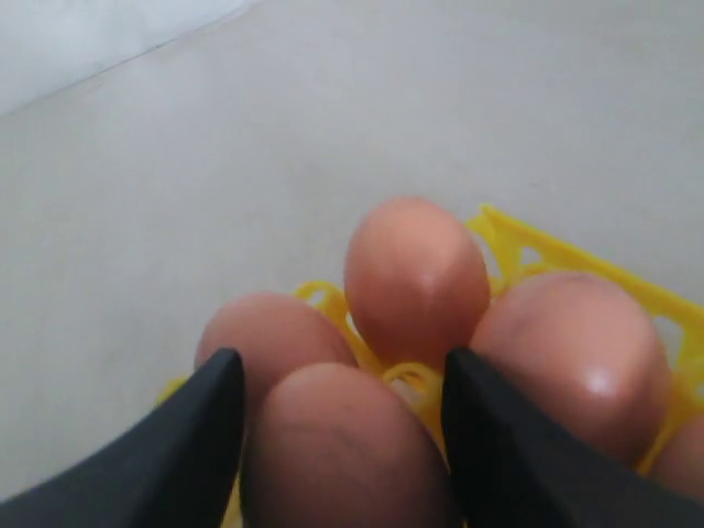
To look directly at the smooth orange-brown egg located at 678,468, should a person sharing the camera's viewpoint turn left or right?

right

Would the brown egg located at 416,281 need a longer hook than the smooth orange-brown egg located at 678,468 to pull it in to the camera?

yes

In a pixel editor, which arrow, left or right, would you hold to drag a marker placed on the brown egg located at 416,281 over to the smooth orange-brown egg located at 678,468?

right

Would the smooth orange-brown egg located at 678,468 have a bigger row number than the brown egg located at 416,281 in an image array where row 0 is the top?

yes

